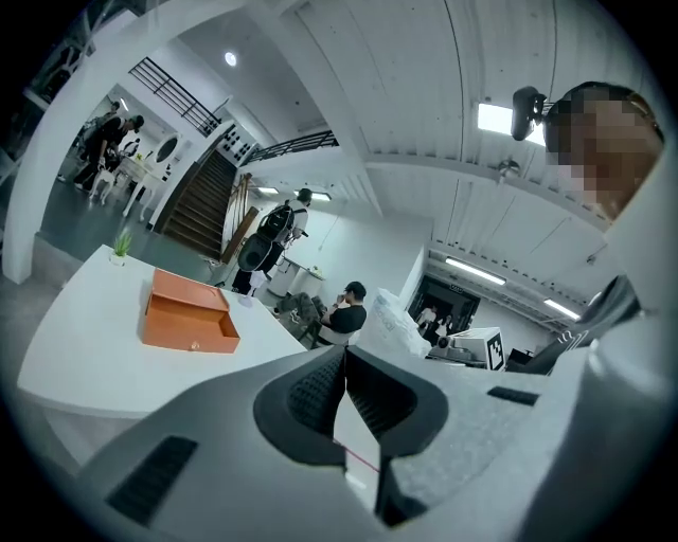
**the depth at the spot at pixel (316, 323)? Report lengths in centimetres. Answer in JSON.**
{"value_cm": 164.2}

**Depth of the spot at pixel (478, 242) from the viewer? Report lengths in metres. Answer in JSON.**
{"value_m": 2.246}

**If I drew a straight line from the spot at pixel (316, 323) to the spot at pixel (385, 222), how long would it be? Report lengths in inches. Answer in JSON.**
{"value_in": 86.2}

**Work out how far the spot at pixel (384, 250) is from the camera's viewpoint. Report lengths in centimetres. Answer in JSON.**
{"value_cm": 270.1}

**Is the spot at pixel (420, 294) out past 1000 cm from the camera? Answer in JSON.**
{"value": false}

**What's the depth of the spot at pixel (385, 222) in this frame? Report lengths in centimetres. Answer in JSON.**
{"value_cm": 286.7}

